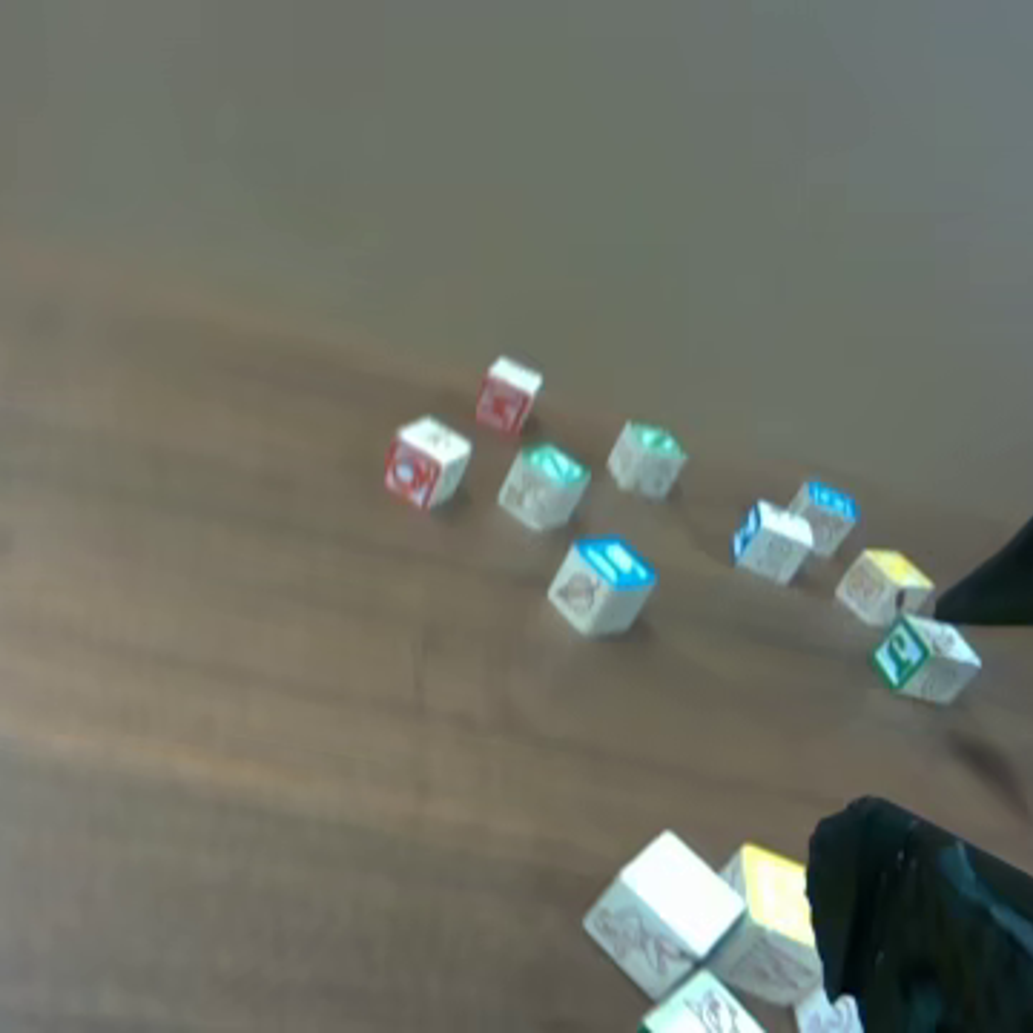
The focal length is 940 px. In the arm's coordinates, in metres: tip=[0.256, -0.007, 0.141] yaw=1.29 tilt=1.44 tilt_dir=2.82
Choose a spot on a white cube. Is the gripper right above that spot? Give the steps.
White cube: at (661, 916)
Going straight down, the gripper lands: below the image
Offset right in the image ≈ 0.123 m
Offset up in the image ≈ 0.096 m
Image right, in the arm's axes = (cos(yaw), sin(yaw)) = (cos(1.29), sin(1.29)) = (0.277, 0.961)
Image up, in the arm's axes = (-sin(yaw), cos(yaw)) = (-0.961, 0.277)
Move = offset right × image right + offset up × image up = 0.123 × (0.277, 0.961) + 0.096 × (-0.961, 0.277) = (-0.058, 0.145) m
Goal = tip + move = (0.256, -0.007) + (-0.058, 0.145) = (0.198, 0.138) m
Distance to move = √((-0.058)² + 0.145²) = 0.156 m
Lined up (within 0.02 m)? 0.156 ≥ 0.02, so no
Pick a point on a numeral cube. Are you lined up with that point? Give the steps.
Numeral cube: at (922, 658)
Going straight down, the gripper lands: below the image
Offset right in the image ≈ 0.313 m
Offset up in the image ≈ 0.275 m
Image right, in the arm's axes = (cos(yaw), sin(yaw)) = (cos(1.29), sin(1.29)) = (0.277, 0.961)
Image up, in the arm's axes = (-sin(yaw), cos(yaw)) = (-0.961, 0.277)
Move = offset right × image right + offset up × image up = 0.313 × (0.277, 0.961) + 0.275 × (-0.961, 0.277) = (-0.178, 0.377) m
Goal = tip + move = (0.256, -0.007) + (-0.178, 0.377) = (0.078, 0.370) m
Distance to move = √((-0.178)² + 0.377²) = 0.417 m
Lined up (within 0.02 m)? 0.417 ≥ 0.02, so no
